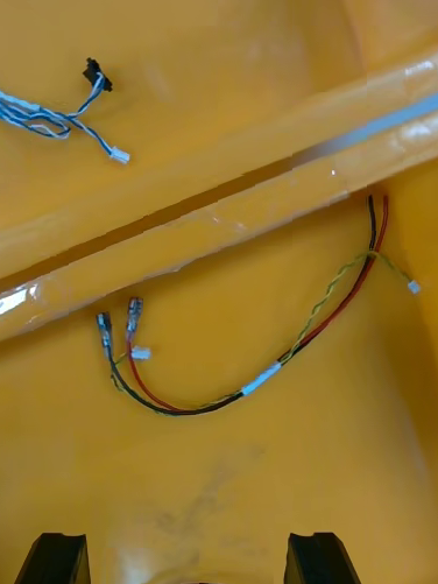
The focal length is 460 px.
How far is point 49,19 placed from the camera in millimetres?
207

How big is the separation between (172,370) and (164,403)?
0.018 m

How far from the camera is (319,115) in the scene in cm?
16.1

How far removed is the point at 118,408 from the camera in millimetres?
235

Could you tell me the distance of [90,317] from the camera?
22.7 cm

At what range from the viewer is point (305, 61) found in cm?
22.1

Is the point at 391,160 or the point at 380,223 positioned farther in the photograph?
the point at 380,223

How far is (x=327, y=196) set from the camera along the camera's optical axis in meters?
0.165

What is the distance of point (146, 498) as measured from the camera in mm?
243

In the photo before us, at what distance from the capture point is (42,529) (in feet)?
0.791

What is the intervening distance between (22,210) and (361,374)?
0.190 metres

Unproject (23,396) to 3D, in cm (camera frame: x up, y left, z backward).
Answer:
(-5.4, 10.1, -23.0)

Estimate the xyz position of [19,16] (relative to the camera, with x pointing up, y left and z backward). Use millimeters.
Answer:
(122, 89, -206)

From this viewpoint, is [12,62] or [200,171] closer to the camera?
[200,171]

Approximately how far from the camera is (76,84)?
0.696 feet

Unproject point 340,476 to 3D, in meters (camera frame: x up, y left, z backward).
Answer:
(-0.102, -0.067, -0.251)

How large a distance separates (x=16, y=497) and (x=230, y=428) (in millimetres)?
123

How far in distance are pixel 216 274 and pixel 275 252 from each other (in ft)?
0.103

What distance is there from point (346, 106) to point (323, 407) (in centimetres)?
15.0

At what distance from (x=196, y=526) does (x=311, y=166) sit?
0.198 metres

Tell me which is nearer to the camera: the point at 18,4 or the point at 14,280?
the point at 14,280
